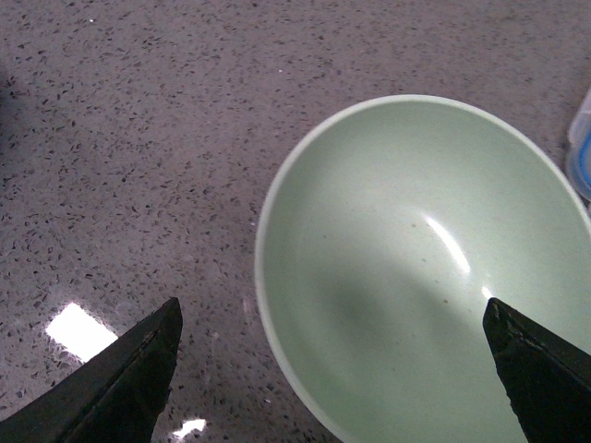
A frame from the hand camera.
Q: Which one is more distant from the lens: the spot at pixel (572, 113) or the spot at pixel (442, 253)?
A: The spot at pixel (572, 113).
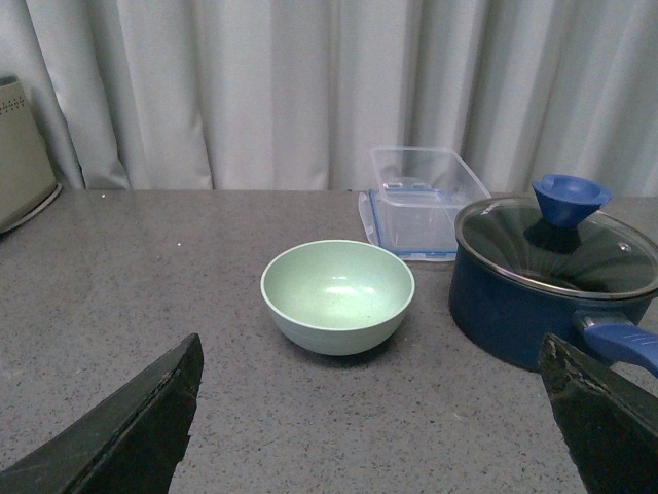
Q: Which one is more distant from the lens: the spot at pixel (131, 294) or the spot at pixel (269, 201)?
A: The spot at pixel (269, 201).
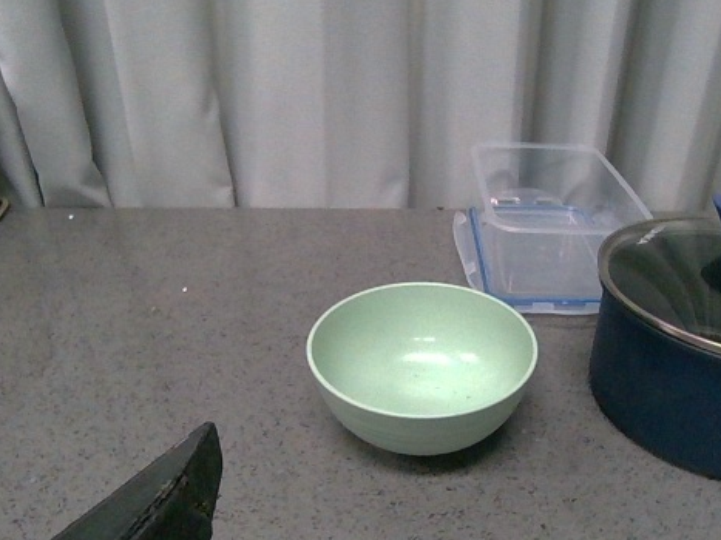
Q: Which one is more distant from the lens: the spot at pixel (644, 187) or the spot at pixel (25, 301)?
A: The spot at pixel (644, 187).
